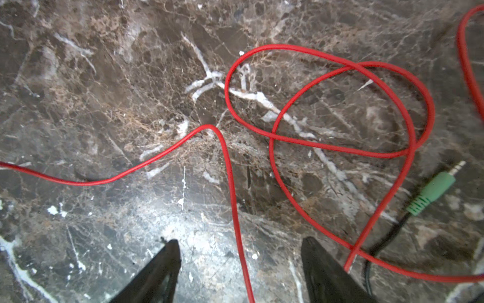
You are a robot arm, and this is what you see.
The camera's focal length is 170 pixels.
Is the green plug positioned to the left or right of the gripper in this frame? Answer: Right.
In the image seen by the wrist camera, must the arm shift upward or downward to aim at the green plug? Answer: Up.
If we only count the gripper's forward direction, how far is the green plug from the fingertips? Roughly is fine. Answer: 31 millimeters.
